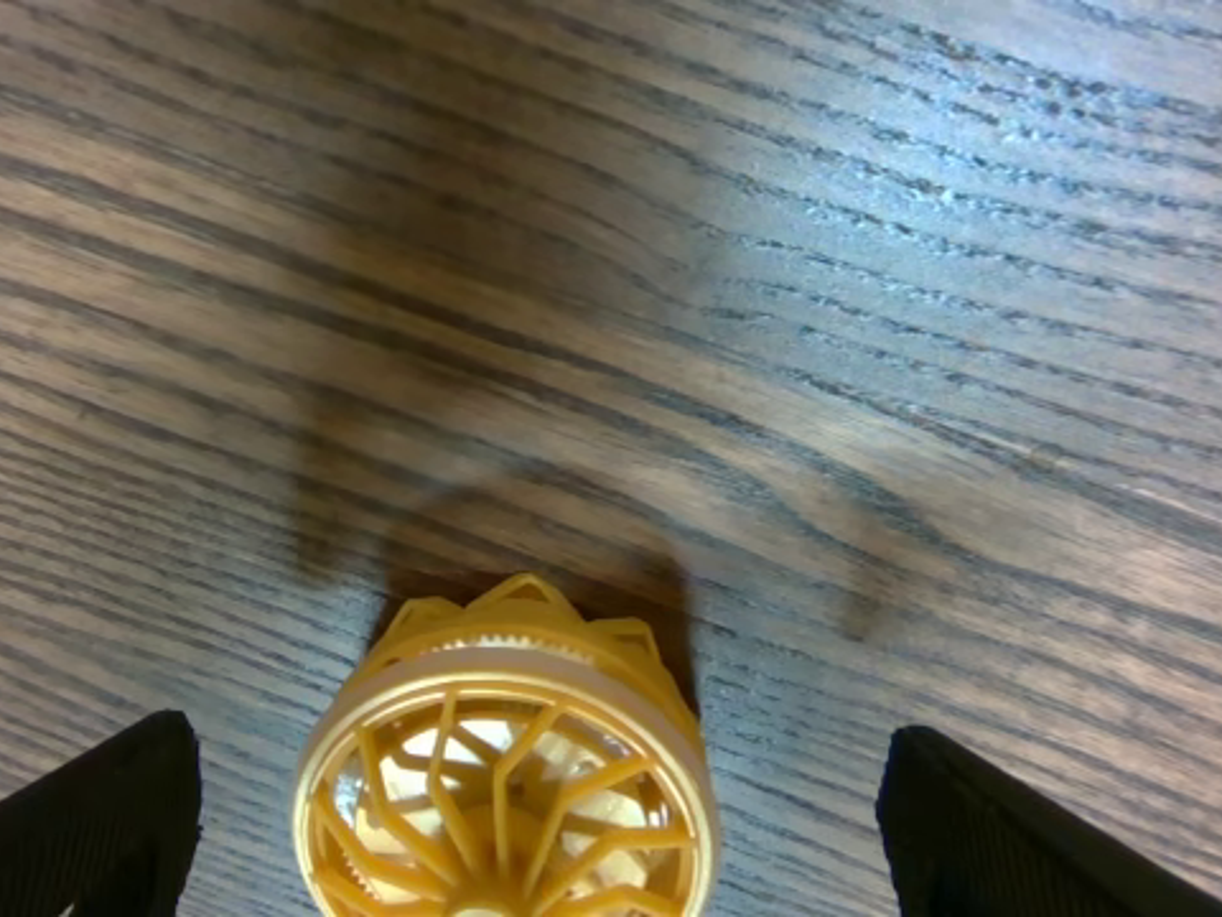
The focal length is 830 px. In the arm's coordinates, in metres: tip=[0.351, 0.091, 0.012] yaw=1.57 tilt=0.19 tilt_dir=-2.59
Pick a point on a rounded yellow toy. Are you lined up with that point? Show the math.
Rounded yellow toy: at (505, 788)
Spot straight below the gripper: (536, 753)
Error right in the picture ≈ -0.003 m
Error up in the picture ≈ -0.002 m
Picture right, in the arm's axes = (cos(yaw), sin(yaw)) = (cos(1.57), sin(1.57)) = (0.001, 1.000)
Picture up, in the arm's axes = (-sin(yaw), cos(yaw)) = (-1.000, 0.001)
Move = error right × picture right + error up × picture up = -0.003 × (0.001, 1.000) + (-0.002) × (-1.000, 0.001) = (0.002, -0.003) m
Goal = tip + move = (0.351, 0.091) + (0.002, -0.003) = (0.353, 0.088) m
Distance to move = √(0.002² + (-0.003)²) = 0.004 m
Lined up (within 0.02 m)? 0.004 < 0.02, so yes
